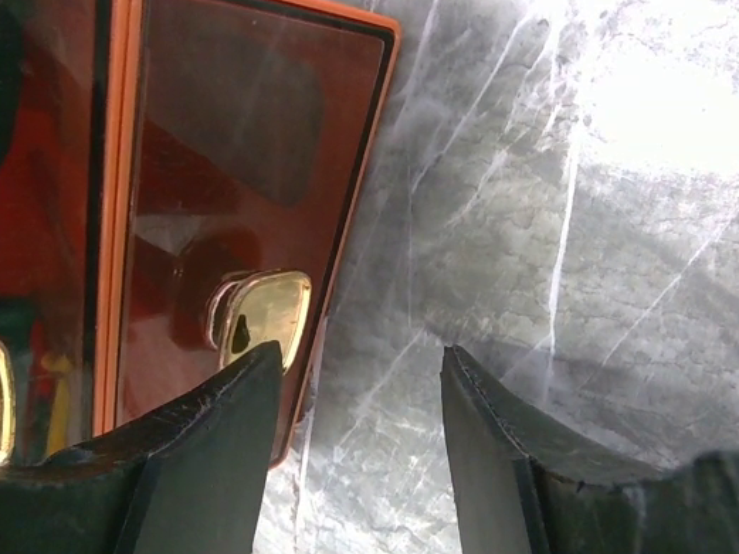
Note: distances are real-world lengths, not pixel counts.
<question>How far does the spot at x=204, y=148 sit from the spot at x=305, y=540?</question>
<answer>About 173 mm</answer>
<question>does the spot at x=627, y=31 sit closer to the lens than the spot at x=240, y=235 does</question>
<answer>Yep</answer>
<question>Which has more distance from the camera: the spot at x=492, y=265 or the spot at x=204, y=148?</question>
<answer>The spot at x=492, y=265</answer>
<question>Range to the spot at x=132, y=230?</question>
<answer>About 117 mm</answer>
<question>How far back from the lens is the spot at x=671, y=452?</question>
<answer>About 122 mm</answer>
